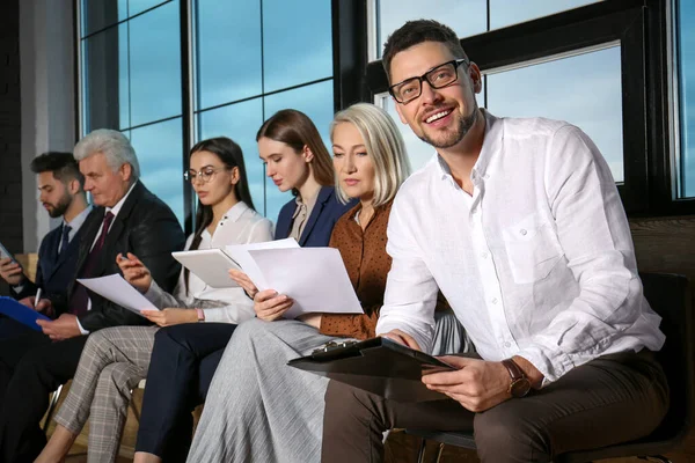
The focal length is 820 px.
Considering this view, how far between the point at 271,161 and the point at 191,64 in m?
1.70

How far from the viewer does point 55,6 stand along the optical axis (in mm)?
5230

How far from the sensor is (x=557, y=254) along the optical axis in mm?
1599

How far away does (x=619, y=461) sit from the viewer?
221cm

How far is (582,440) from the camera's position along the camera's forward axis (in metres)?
1.39

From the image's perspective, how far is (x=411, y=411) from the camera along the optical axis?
161 centimetres

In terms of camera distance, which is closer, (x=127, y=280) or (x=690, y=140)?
(x=690, y=140)

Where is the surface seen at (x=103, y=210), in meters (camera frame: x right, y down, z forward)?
(-1.09, -0.10, 3.65)

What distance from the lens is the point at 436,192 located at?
1.79 meters

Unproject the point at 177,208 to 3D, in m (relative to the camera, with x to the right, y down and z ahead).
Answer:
(-0.94, -0.13, 4.54)

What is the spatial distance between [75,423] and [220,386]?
0.87m

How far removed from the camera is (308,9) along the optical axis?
12.3 feet

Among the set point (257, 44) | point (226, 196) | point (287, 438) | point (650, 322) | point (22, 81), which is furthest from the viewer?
point (22, 81)

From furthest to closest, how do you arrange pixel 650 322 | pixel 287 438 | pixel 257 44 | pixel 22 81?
1. pixel 22 81
2. pixel 257 44
3. pixel 287 438
4. pixel 650 322

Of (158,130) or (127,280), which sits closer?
(127,280)

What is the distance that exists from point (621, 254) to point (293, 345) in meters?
0.99

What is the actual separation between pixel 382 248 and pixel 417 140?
0.96 metres

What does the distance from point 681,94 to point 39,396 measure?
236 cm

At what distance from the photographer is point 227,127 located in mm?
4199

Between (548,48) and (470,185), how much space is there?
1042mm

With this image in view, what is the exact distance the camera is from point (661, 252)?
2.15 m

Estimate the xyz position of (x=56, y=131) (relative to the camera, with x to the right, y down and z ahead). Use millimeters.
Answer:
(-1836, -631, 5156)

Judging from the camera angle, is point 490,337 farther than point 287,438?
No
